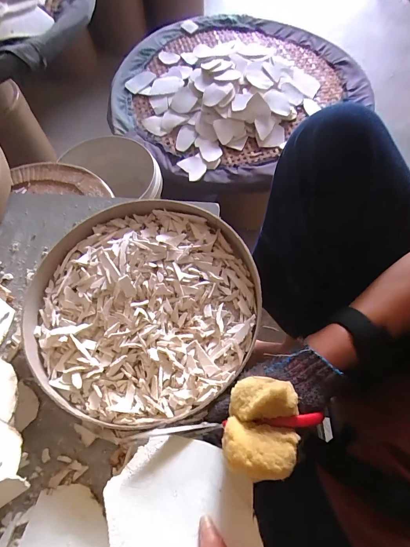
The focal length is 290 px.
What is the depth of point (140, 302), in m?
0.379
